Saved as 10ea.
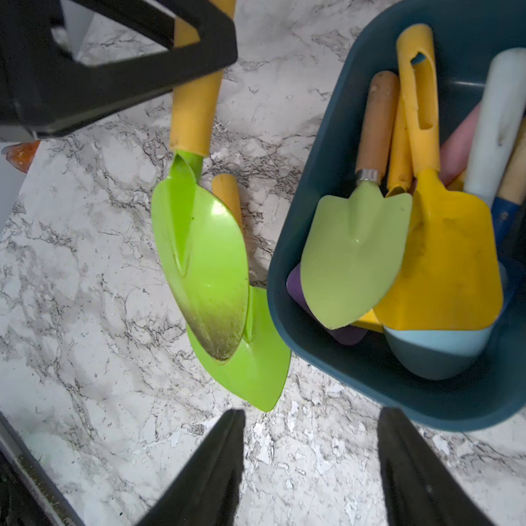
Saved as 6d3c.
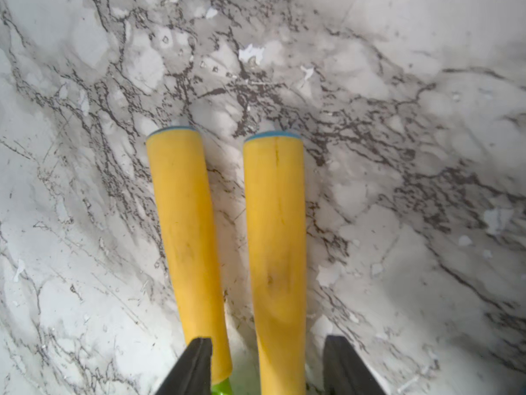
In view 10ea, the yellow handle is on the right.
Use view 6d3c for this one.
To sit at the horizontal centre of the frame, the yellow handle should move right.
